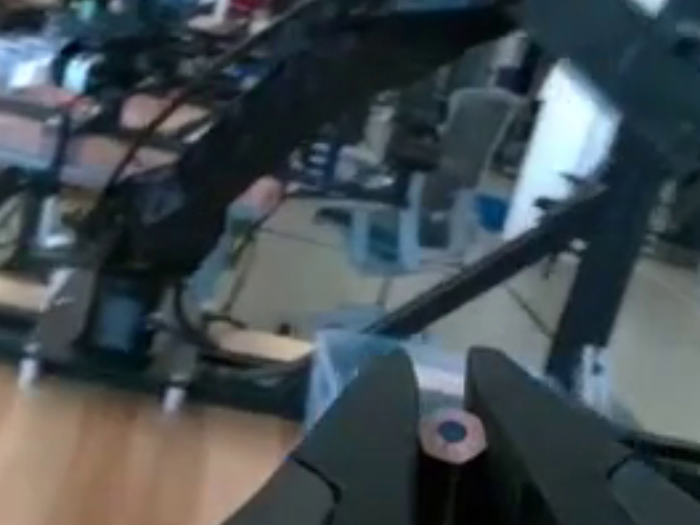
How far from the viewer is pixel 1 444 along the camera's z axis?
1.776ft

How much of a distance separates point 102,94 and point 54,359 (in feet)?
3.687

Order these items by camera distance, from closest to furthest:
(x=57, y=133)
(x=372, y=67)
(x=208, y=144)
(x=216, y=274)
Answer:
1. (x=372, y=67)
2. (x=208, y=144)
3. (x=216, y=274)
4. (x=57, y=133)

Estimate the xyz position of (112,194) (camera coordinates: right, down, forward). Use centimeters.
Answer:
(-17.5, -5.0, 63.4)

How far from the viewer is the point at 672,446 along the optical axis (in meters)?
0.776

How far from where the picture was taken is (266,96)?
0.556m

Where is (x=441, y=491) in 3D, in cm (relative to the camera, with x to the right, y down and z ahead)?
(0.9, 2.4, 8.9)

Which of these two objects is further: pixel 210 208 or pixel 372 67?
pixel 210 208

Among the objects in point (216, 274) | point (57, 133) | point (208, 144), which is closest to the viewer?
point (208, 144)

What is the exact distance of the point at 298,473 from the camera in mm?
72

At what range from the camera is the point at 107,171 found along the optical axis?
165.4 centimetres

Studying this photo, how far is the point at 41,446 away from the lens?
1.804 feet

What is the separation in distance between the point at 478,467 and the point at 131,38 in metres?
1.706

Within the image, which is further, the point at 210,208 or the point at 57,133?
the point at 57,133

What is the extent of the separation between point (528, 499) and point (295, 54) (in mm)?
497

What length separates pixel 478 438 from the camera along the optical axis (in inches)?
3.41

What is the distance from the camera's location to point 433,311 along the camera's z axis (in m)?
0.675

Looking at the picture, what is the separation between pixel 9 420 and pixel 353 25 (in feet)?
1.118

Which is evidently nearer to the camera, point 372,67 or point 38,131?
point 372,67

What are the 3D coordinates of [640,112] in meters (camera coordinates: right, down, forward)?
(0.139, -0.072, 0.409)

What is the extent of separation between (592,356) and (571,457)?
2.074ft

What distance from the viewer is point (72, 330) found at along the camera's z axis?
667 mm

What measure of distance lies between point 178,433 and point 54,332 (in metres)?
0.131
